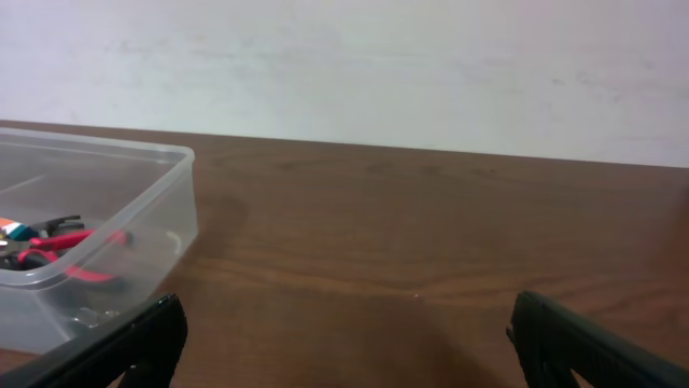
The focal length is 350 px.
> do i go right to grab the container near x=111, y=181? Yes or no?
No
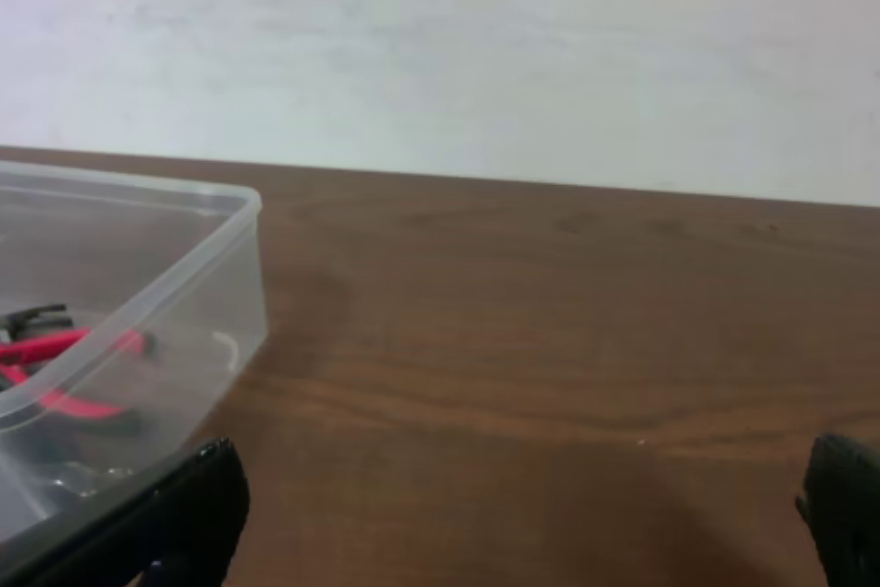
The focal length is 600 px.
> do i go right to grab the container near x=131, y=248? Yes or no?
No
